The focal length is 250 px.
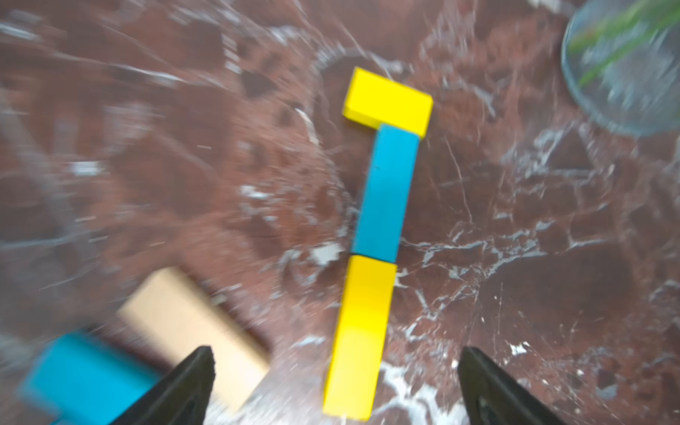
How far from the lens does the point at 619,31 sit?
7.88 inches

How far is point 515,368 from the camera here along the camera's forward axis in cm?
19.0

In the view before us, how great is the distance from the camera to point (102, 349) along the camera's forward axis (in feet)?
0.510

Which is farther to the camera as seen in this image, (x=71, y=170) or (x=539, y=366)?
(x=539, y=366)

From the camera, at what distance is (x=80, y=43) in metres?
0.181

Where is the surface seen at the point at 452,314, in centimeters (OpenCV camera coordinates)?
(8.3, 7.0, 19.0)

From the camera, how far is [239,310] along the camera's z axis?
0.566ft

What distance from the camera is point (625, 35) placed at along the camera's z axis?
198mm

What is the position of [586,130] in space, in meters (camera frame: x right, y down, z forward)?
(0.214, -0.066, 0.225)

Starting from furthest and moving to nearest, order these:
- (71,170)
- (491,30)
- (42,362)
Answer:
(491,30) > (71,170) > (42,362)

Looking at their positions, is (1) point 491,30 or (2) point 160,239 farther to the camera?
(1) point 491,30

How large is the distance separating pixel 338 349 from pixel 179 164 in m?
0.161

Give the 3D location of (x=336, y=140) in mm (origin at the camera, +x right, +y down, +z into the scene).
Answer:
(-3, -52, 195)

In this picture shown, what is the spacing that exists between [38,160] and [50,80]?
0.178 feet

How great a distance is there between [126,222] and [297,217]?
0.380 feet

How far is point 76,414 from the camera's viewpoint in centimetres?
14.2

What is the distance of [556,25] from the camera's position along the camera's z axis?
0.235 m

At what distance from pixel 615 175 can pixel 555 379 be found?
0.547ft

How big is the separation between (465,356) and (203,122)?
204 mm

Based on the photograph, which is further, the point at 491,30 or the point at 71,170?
the point at 491,30

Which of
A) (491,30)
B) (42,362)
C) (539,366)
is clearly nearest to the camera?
(42,362)

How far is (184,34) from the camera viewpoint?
0.627ft

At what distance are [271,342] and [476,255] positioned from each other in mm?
162
